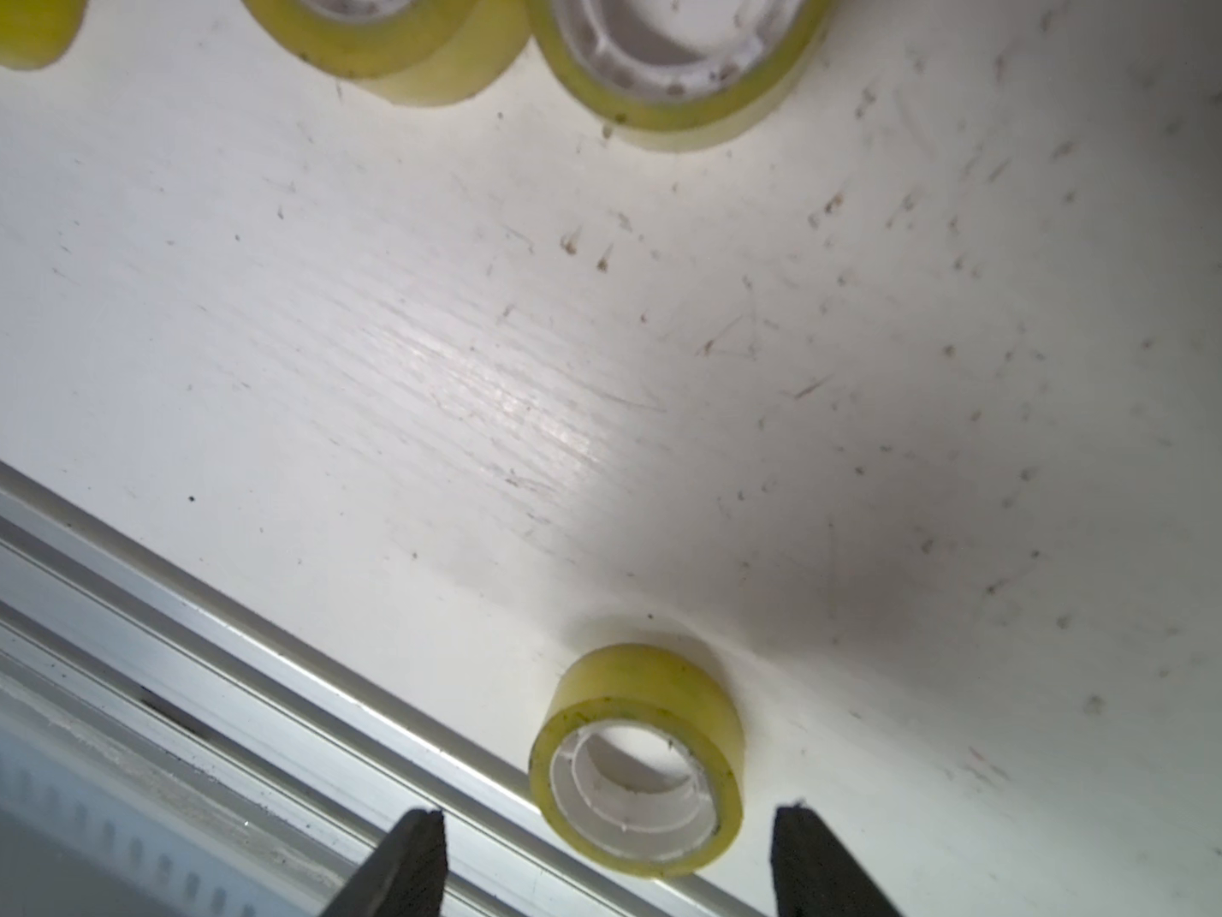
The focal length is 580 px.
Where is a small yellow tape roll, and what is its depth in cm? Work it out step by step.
Pixel: (649, 822)
Endpoints: (633, 873), (639, 644)
Size in pixels = √((639 − 633)² + (873 − 644)²) = 229 px
Real size ≈ 4.8 cm
Depth = focal length × real size / size in pixels = 580 × 4.8 / 229 = 12.2 cm
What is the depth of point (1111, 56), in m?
0.078
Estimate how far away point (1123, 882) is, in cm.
12.2
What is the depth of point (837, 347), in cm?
9.8
